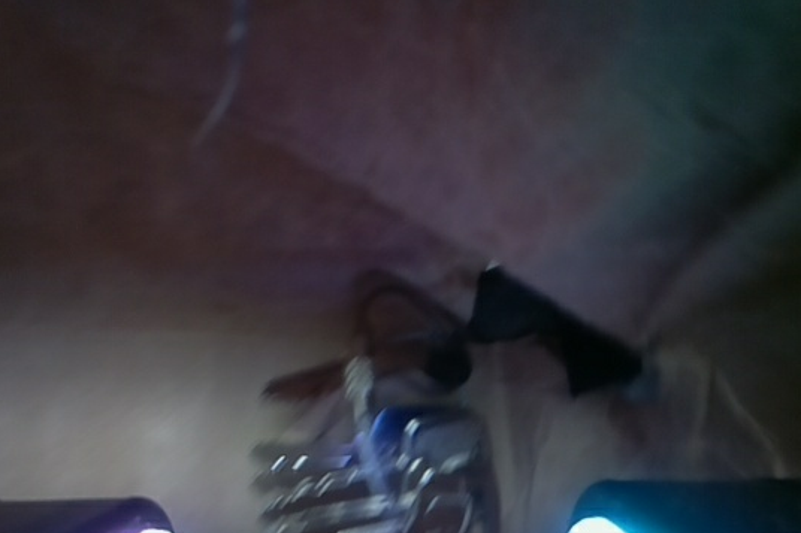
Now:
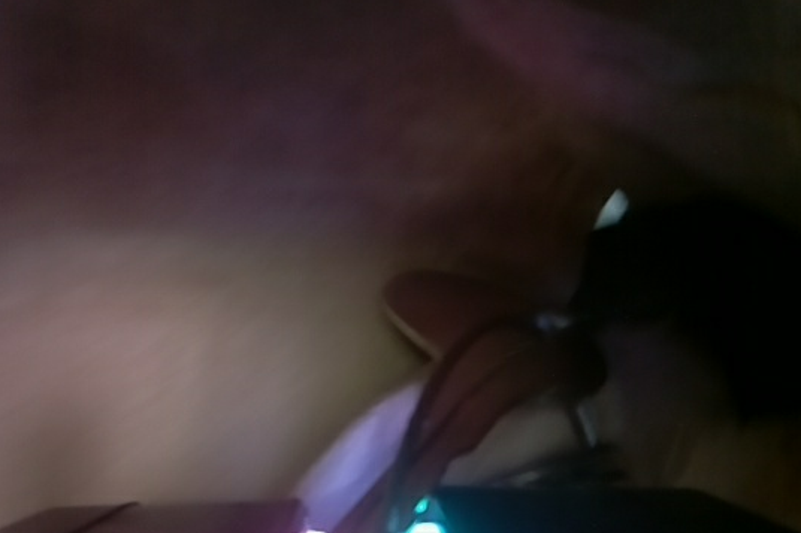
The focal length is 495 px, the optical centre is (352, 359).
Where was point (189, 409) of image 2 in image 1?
[189, 388]
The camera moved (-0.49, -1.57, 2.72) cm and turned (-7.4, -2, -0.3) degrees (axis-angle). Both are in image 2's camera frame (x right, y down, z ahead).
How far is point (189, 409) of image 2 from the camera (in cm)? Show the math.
Match in image 1: (189, 388)
Lens distortion: small
Without the rotation = (189, 388) rotated by (7.4, 2, 0.3) degrees = (208, 323)
Disparity in y = 323 - 409 = -86 px
Pixels from centre = 323 - 359 = -36 px
Depth = (focal length × move down - pixels from centre × move ahead) / disparity = (495 × (-1.57) - (-36) × 2.72) / (-86) = (-777.15 - (-97.92)) / (-86) = -679.23 / (-86) = 7.9 cm
